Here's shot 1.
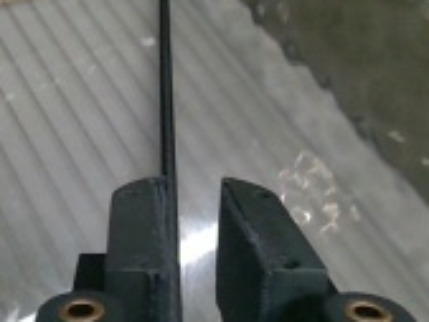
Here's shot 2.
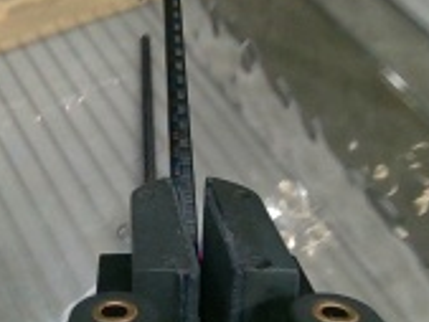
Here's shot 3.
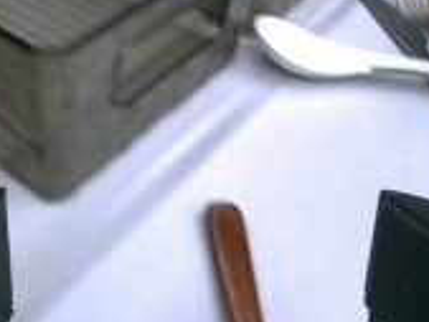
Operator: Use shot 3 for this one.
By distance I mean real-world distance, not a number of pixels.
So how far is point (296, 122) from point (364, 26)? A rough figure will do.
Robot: 12 cm
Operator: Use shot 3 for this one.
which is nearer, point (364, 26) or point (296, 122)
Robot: point (296, 122)
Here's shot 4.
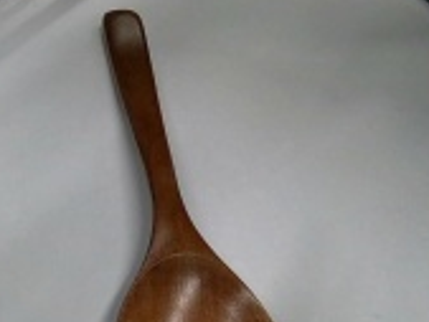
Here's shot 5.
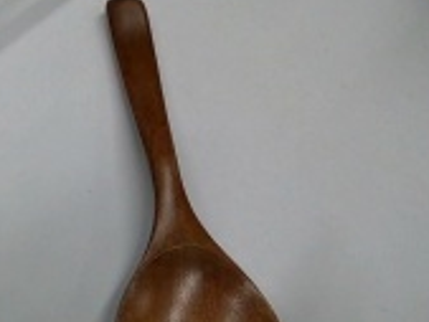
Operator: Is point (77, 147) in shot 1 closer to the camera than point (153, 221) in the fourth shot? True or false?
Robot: false
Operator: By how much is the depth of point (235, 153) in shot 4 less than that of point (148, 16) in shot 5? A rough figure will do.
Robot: 3 cm
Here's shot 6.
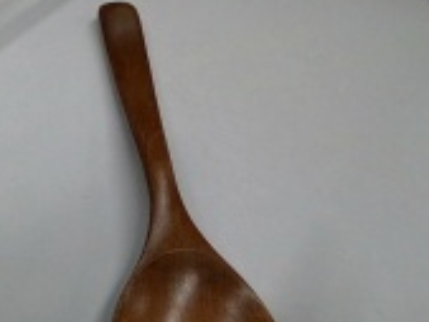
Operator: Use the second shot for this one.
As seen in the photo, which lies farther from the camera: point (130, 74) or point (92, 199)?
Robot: point (130, 74)
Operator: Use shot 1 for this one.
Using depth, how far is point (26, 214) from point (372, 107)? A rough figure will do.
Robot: 12 cm
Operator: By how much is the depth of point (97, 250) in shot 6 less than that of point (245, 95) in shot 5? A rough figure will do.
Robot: 5 cm
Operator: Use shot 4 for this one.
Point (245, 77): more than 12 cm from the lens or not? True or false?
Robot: true
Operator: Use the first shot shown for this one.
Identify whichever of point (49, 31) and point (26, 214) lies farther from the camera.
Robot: point (49, 31)
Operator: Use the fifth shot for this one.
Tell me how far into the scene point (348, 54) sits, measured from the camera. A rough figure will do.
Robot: 23 cm
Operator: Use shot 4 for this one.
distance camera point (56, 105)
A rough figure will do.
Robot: 19 cm
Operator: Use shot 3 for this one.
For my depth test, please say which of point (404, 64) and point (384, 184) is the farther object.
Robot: point (404, 64)
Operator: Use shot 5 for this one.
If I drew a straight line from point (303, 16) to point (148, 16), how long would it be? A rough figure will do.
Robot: 7 cm
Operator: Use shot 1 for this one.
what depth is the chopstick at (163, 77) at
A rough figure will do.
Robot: 23 cm
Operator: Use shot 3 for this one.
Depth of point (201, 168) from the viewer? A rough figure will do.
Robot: 26 cm
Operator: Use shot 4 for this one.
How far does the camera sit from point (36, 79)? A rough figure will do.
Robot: 20 cm
